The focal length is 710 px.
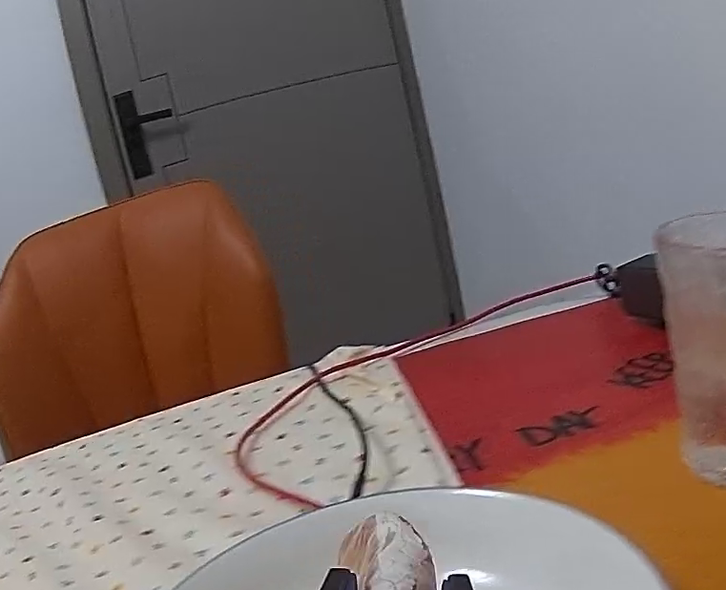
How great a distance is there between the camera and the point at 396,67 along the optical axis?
195.2cm

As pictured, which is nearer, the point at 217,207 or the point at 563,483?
the point at 563,483

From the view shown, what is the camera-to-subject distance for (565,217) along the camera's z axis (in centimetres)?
131.0

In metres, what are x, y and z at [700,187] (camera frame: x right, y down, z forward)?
(0.444, -0.157, 0.872)

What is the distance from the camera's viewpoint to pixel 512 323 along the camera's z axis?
2.009 feet

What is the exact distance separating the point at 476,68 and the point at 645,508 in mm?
1350

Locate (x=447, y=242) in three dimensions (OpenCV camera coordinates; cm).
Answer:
(24.8, -15.6, 209.2)

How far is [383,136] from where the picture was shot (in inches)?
78.41

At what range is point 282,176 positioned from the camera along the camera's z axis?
195.7 centimetres

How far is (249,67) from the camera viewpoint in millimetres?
1870

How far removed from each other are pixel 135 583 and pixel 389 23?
1832 millimetres

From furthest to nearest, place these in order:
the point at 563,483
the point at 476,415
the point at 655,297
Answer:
the point at 655,297, the point at 476,415, the point at 563,483

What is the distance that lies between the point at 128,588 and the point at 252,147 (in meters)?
1.675

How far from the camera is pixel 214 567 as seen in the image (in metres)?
0.292

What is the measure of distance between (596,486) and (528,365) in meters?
0.174

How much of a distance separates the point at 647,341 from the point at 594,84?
681 millimetres

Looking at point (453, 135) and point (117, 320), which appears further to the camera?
point (453, 135)

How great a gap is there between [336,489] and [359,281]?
166.9cm

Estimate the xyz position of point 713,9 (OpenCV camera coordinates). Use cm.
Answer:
(40.8, -36.2, 73.8)

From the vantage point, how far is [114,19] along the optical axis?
5.765ft

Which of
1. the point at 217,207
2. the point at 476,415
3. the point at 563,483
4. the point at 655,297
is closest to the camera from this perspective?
the point at 563,483

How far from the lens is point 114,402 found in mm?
1073

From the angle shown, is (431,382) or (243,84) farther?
(243,84)
